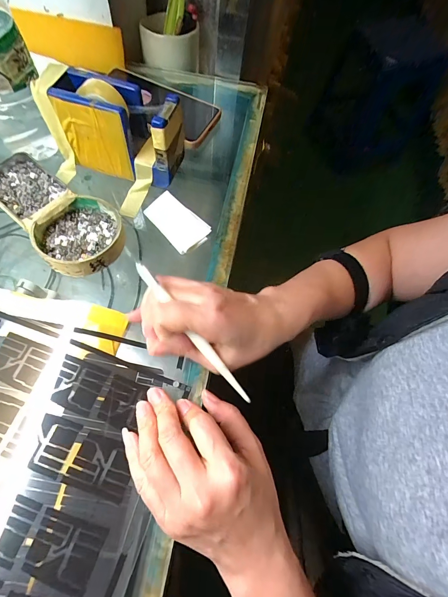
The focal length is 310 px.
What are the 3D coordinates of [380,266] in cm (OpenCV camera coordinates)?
(17.3, -3.6, 34.8)

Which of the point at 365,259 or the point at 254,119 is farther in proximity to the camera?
the point at 254,119

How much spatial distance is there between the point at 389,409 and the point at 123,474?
0.211m

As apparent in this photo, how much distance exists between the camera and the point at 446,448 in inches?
7.91

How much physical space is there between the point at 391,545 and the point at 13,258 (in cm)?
58.4

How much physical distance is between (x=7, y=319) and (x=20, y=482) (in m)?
0.130

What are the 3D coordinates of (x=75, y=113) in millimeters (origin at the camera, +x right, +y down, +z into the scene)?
(-142, -176, 290)

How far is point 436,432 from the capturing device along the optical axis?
0.689 feet

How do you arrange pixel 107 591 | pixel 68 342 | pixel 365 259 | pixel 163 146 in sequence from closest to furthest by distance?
pixel 107 591
pixel 68 342
pixel 163 146
pixel 365 259

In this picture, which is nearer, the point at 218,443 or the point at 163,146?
the point at 218,443

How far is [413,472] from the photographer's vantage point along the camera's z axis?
0.208m

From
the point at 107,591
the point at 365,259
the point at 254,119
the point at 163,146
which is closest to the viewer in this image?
the point at 107,591

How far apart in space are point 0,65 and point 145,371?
0.298 meters

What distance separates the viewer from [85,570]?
195 mm

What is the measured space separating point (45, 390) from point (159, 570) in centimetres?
15.4

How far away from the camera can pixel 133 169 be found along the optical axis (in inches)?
13.12

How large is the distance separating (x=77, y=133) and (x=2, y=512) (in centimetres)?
33.3

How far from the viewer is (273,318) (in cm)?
25.9

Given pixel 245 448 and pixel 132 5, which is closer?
pixel 245 448

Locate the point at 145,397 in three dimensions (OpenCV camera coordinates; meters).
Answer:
(-0.065, 0.082, 0.248)

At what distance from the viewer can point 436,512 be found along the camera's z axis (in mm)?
185

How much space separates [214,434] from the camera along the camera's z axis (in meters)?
0.206

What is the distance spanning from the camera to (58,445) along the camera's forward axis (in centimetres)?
22.0
